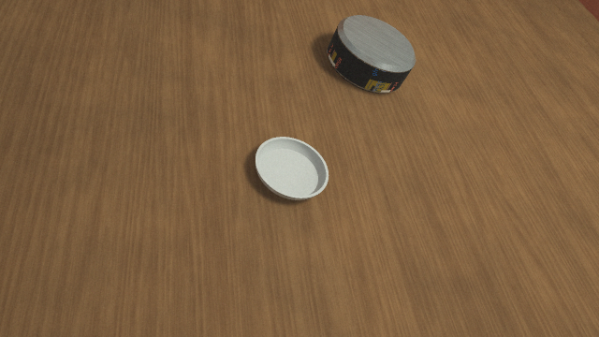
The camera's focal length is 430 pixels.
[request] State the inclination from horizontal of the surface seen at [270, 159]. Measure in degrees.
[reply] 0
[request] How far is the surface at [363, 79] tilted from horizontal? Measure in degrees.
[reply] 90
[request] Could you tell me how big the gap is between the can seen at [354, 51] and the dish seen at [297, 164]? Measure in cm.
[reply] 11.2
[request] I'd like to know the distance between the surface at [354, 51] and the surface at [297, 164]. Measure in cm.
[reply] 13.7
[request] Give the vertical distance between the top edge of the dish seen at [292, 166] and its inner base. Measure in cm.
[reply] 0.7
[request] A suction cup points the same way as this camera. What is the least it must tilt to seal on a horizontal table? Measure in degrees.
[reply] 44
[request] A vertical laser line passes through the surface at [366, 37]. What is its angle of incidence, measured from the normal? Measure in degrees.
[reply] 0
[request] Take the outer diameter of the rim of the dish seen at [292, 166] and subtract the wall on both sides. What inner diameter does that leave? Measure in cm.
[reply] 5.2
